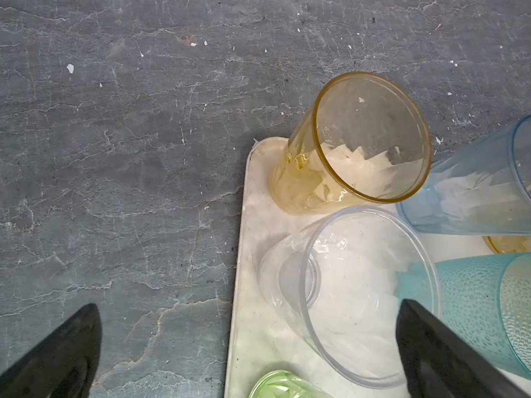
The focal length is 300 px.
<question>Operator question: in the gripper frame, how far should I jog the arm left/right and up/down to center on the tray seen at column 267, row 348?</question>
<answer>1.5cm right, 17.6cm down</answer>
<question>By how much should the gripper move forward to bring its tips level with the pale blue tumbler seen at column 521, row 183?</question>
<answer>Roughly 11.1cm</answer>
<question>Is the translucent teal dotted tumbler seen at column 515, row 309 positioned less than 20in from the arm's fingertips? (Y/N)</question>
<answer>Y</answer>
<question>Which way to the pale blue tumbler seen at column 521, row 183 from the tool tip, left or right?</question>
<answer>Right</answer>
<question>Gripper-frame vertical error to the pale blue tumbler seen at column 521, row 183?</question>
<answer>2.1cm down</answer>
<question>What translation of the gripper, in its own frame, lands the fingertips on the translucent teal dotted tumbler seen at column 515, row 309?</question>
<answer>18.0cm right, 9.1cm down, 7.4cm forward</answer>
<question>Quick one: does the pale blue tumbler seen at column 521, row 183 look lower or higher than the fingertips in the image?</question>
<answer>Higher</answer>
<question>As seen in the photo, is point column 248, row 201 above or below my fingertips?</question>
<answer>Above</answer>
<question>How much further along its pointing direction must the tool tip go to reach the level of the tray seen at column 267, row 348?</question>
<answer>Roughly 10.2cm</answer>
